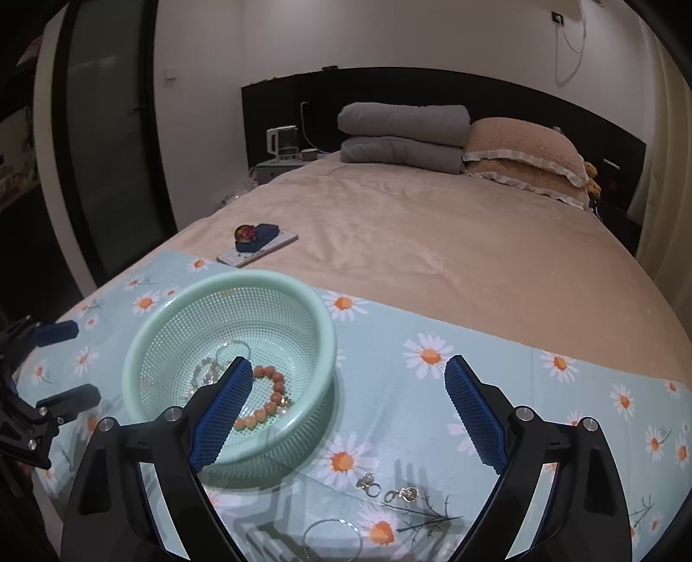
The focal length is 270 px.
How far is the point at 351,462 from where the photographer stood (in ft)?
0.628

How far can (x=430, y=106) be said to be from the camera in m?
1.045

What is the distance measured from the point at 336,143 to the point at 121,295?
63.89 inches

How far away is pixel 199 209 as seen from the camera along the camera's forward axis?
1695 millimetres

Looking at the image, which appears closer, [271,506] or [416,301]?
[271,506]

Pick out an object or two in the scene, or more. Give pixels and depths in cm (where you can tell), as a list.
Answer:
- daisy-print cloth (432, 389): 24.7 cm
- silver bangle (331, 538)
- mint green mesh basket (129, 363)
- orange bead bracelet (270, 389)
- small blue box (254, 236): 48.2 cm

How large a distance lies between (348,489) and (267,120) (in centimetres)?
219.4

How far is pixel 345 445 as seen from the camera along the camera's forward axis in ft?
0.671

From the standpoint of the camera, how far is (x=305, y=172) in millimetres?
1049

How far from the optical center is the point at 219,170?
1.761 metres

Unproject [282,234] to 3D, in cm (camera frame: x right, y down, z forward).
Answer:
(-13.6, -11.4, 55.5)

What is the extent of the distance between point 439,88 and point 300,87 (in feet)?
3.112

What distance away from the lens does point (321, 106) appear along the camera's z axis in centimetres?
150.1

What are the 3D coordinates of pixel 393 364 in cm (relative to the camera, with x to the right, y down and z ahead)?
(5.1, 8.2, 27.3)

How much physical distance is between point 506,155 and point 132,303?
4.692 ft

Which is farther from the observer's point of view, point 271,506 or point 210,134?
point 210,134

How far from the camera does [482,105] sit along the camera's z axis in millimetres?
1119

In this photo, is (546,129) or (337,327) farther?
(546,129)
